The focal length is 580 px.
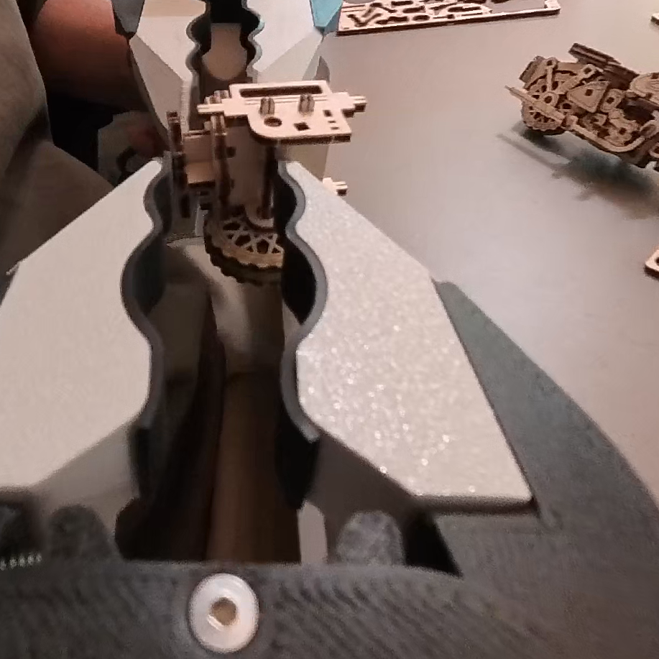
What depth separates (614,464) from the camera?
7.8cm

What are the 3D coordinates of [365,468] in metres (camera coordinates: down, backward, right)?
(0.015, -0.072, 0.003)

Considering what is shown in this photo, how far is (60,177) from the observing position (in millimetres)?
260

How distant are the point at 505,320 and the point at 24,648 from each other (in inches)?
9.25

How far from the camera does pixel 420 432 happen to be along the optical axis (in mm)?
77

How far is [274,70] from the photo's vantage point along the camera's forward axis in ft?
0.555

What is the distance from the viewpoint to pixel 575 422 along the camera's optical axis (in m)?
0.081

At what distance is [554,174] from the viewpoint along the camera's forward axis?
318 millimetres

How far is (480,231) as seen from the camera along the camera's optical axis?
0.296 m

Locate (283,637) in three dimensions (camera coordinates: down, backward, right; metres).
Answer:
(0.025, -0.055, -0.005)

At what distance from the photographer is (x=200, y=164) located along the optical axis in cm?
14.1

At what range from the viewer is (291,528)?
0.216 metres

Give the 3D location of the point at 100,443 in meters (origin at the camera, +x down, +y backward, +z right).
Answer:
(0.013, -0.068, -0.027)
